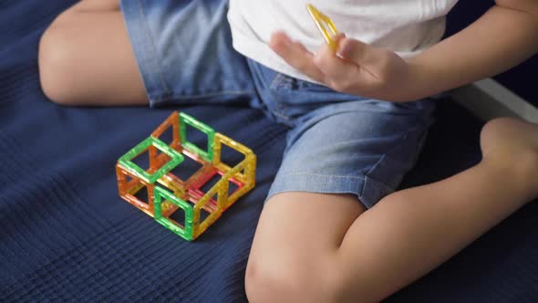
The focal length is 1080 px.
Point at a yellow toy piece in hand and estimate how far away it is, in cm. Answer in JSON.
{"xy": [323, 26], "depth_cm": 88.5}
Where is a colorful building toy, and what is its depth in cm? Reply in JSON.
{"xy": [191, 188], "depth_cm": 105.4}
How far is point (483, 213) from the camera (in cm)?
97.5
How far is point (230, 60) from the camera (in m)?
1.101
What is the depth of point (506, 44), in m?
0.986
